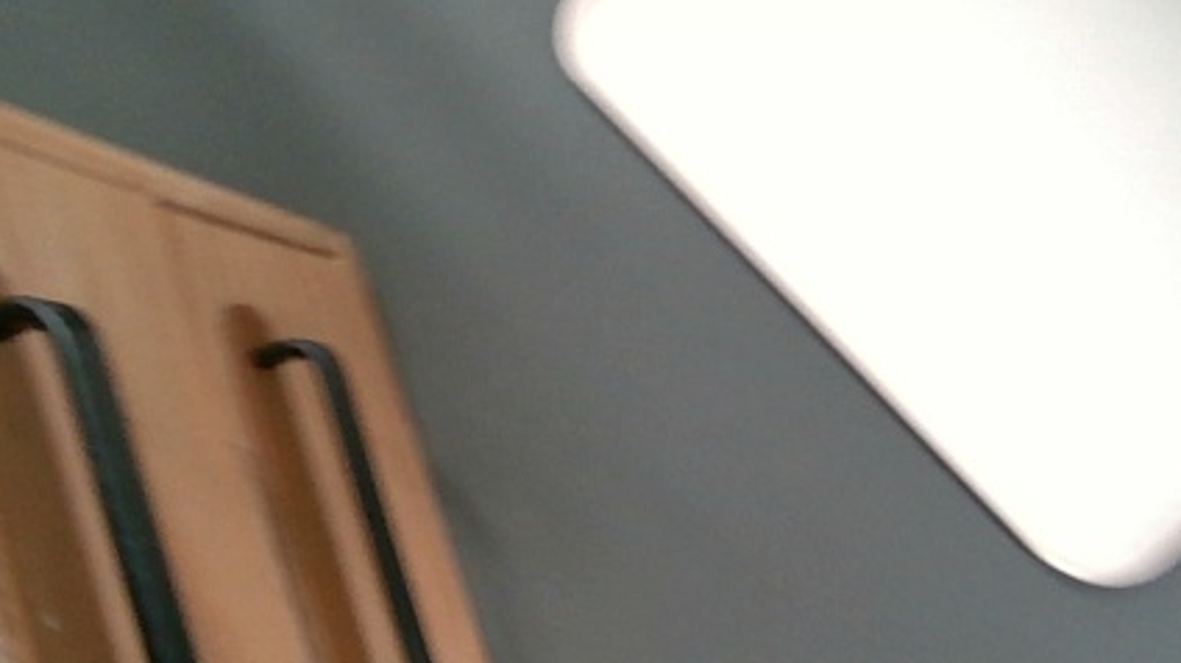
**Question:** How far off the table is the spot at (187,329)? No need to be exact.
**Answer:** About 0.17 metres.

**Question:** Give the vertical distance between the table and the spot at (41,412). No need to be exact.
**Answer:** About 0.26 metres.

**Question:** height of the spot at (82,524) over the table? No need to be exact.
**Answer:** About 0.26 metres.

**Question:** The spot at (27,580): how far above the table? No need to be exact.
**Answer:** About 0.28 metres.

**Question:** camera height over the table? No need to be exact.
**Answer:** About 0.52 metres.

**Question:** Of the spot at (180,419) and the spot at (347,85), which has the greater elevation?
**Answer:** The spot at (180,419).

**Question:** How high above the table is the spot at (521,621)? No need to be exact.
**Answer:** About 0.00 metres.

